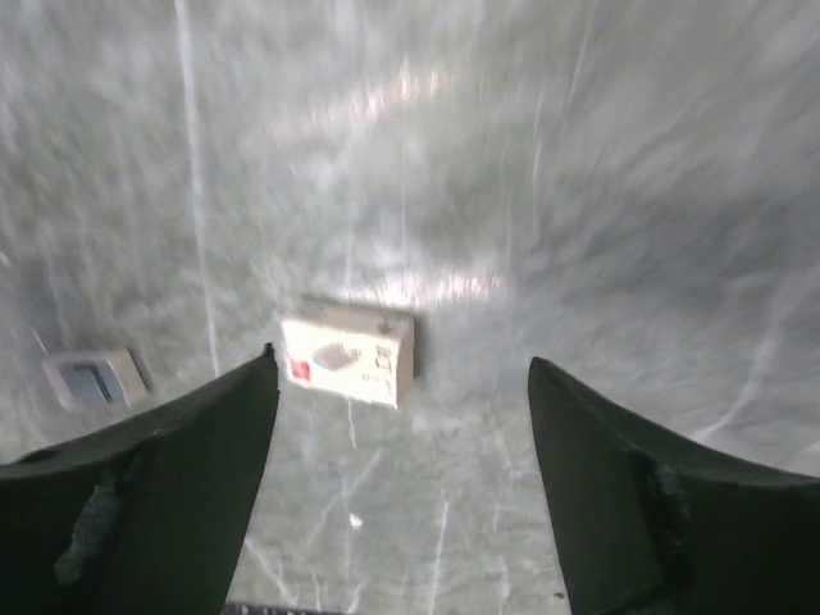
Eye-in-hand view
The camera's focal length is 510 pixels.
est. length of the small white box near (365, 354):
56 mm.
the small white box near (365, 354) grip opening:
38 mm.
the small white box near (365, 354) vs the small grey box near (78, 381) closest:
The small white box.
